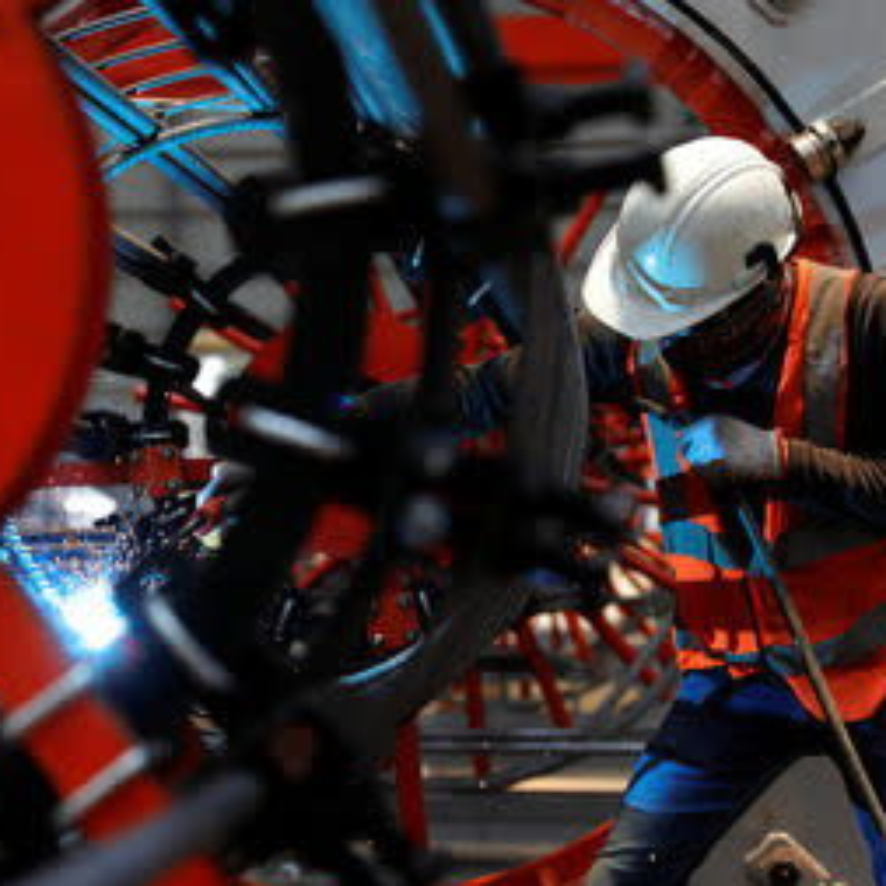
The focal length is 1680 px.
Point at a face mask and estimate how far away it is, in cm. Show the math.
Pixel: (733, 337)
Edges: (681, 372), (786, 299)
Span in the image = √((786 − 681)² + (372 − 299)²) = 128 px
Physical span ≈ 17.6 cm
Distance from the camera = focal length × physical span ÷ span in the image = 1680 × 17.6 ÷ 128 = 231.0 cm
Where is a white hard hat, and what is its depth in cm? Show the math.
Pixel: (691, 239)
Edges: (600, 320), (775, 166)
Span in the image = √((775 − 600)² + (320 − 166)²) = 233 px
Physical span ≈ 31.5 cm
Distance from the camera = focal length × physical span ÷ span in the image = 1680 × 31.5 ÷ 233 = 227.1 cm
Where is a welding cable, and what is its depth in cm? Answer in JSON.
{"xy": [856, 772], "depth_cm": 222.2}
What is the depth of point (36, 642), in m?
1.423
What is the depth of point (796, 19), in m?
2.627
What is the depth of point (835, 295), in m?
2.271
